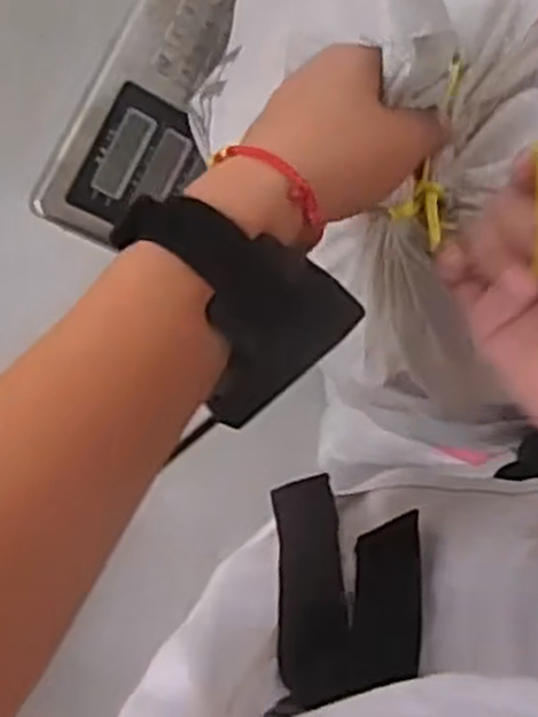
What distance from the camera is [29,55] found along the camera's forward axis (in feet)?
4.548

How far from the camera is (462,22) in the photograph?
40.8cm

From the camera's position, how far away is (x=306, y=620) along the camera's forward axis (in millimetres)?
394

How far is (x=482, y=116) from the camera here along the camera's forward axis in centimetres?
39.6

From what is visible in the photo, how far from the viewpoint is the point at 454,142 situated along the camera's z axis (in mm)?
397

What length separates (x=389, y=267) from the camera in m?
0.407

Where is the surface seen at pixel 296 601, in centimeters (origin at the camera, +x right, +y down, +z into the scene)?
(1.5, 10.2, 41.0)

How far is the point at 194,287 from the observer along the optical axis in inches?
11.69

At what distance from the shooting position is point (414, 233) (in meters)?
0.388

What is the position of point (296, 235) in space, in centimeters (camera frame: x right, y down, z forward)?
(1.1, -4.3, 31.8)

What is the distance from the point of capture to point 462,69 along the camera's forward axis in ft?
1.316
